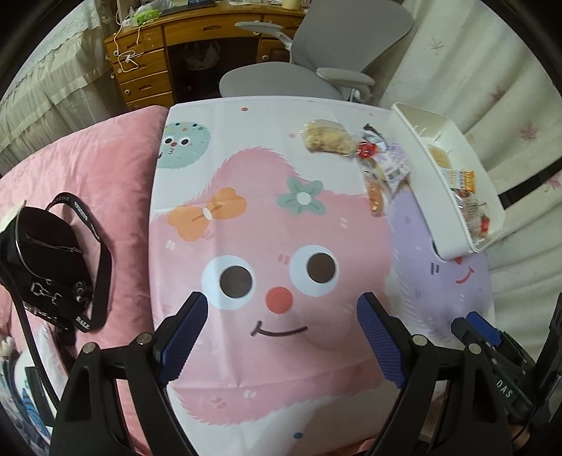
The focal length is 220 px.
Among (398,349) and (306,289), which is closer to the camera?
(398,349)

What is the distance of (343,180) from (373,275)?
15.9cm

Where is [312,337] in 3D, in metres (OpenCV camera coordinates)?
(0.041, 0.126, 0.250)

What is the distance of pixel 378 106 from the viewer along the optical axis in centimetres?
61.4

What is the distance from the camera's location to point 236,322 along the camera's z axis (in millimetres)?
245

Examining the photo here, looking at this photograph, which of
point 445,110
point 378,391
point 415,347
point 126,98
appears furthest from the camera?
point 126,98

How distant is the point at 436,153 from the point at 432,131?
93 millimetres

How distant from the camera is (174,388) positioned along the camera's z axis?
0.664ft

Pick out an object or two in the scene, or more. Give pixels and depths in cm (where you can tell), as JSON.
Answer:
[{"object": "wooden desk", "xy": [151, 66]}, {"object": "purple-printed packet", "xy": [393, 168], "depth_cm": 30.0}, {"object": "strap", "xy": [102, 277], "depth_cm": 31.1}, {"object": "white bin", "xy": [417, 158], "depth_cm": 30.9}, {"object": "cream quilt", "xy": [474, 70]}, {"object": "orange snack", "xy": [376, 200], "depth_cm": 33.1}]

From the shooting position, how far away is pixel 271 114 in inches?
14.51

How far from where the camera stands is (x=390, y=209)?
0.333 meters

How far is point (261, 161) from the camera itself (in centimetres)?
32.6

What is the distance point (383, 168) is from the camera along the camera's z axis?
0.998 ft

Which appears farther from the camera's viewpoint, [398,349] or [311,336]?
[311,336]

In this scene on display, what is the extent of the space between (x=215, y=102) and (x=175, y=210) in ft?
0.828

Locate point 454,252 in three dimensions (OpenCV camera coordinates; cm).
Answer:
(29.3, 2.5, 27.7)

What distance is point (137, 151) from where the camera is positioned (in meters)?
0.439

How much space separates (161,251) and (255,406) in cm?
23.6
